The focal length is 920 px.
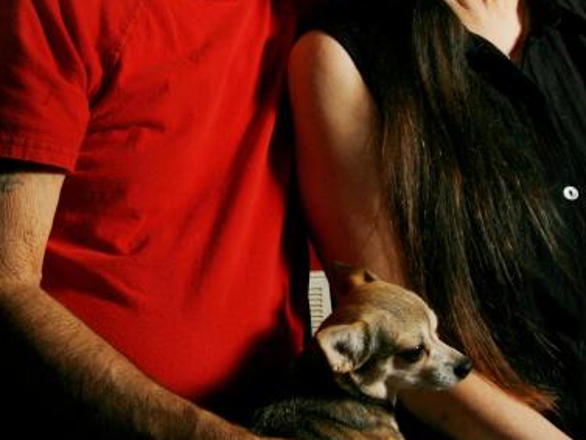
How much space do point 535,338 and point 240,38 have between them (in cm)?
53

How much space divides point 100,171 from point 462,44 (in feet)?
1.71

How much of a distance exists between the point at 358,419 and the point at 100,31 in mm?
550

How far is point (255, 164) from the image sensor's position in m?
1.18

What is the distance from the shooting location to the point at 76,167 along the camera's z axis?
1101 millimetres

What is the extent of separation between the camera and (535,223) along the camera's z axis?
4.08 feet

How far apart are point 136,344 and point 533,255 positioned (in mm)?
518

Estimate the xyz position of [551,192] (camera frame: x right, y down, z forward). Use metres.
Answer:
(0.33, -0.04, 1.27)

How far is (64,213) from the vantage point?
1108 millimetres

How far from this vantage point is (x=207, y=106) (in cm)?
116

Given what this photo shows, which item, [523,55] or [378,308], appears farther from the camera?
[523,55]

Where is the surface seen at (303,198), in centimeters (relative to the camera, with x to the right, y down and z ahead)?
(1, -3, 124)

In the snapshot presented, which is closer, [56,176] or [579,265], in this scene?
[56,176]

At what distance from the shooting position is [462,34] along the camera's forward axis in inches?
50.3

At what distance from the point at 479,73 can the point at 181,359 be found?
0.56 metres

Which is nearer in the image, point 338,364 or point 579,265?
point 338,364

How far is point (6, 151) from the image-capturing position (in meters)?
1.00

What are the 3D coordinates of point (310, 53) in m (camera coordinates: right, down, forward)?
(0.02, -0.22, 1.21)

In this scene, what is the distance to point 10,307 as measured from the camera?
0.99 meters

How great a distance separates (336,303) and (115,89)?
1.22ft

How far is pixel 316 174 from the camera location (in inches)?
47.3
